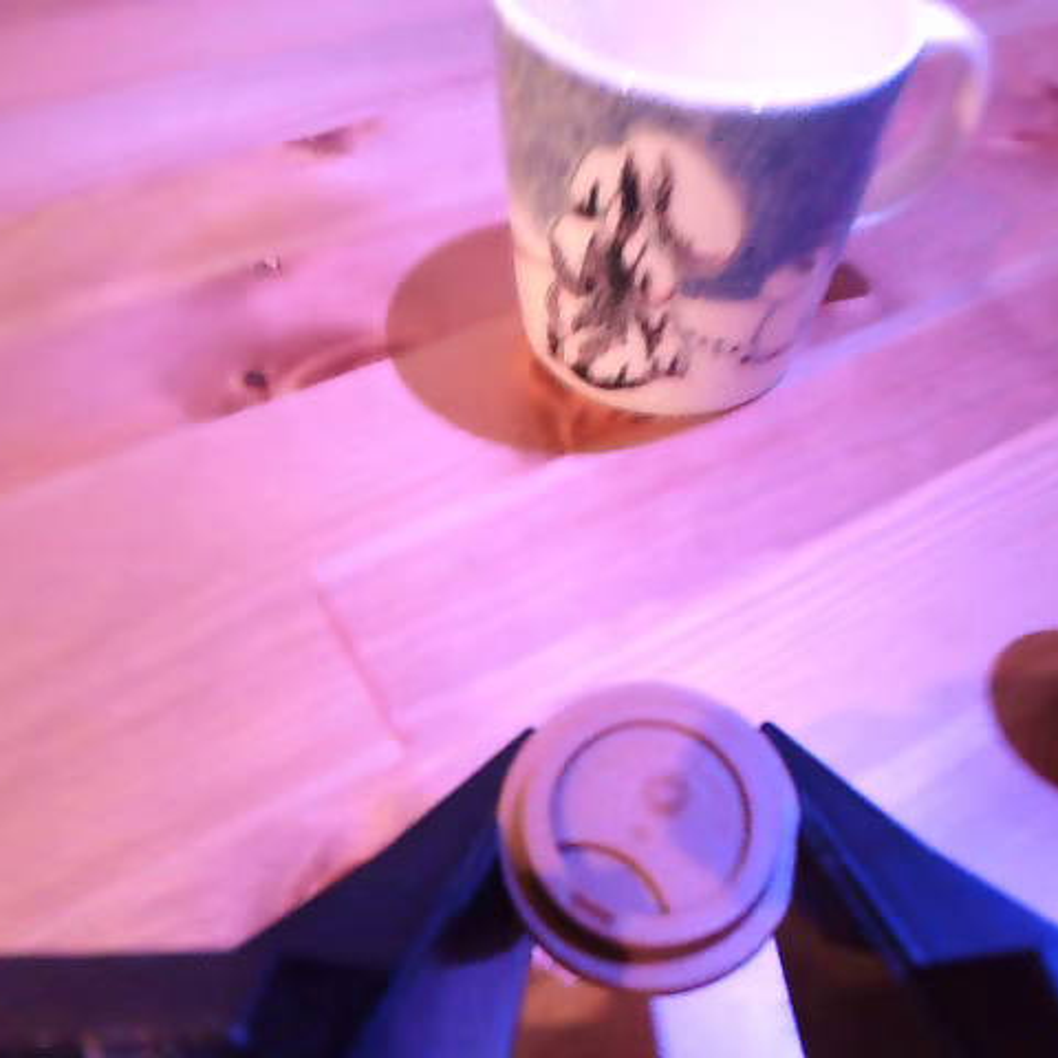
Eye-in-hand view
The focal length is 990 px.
Question: From this photo, how wide is the brown pod? Measure in inches. Number only.
Answer: 1.2

Question: What is the distance between the wood table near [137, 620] and the brown pod near [649, 832], measured point to point? Measure in inches. Number only.
Answer: 5.3

